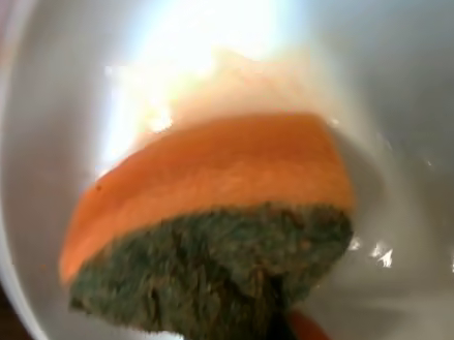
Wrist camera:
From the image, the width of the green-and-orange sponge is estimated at 6.2 centimeters.
